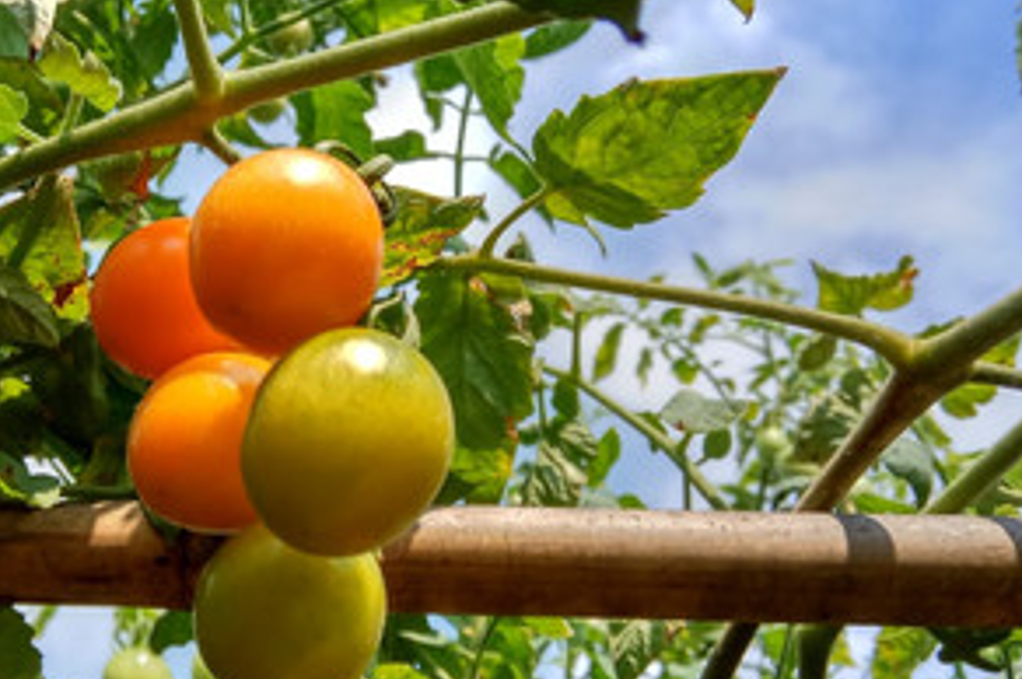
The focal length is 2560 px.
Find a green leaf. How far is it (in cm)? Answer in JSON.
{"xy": [645, 145], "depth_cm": 39.1}
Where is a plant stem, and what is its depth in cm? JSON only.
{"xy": [698, 299], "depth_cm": 40.2}
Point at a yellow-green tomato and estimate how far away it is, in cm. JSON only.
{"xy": [348, 442], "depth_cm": 33.8}
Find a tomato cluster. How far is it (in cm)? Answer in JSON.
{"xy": [274, 418], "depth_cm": 34.4}
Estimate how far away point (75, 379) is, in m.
0.426
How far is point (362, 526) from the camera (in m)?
0.342
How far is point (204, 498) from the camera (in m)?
0.368
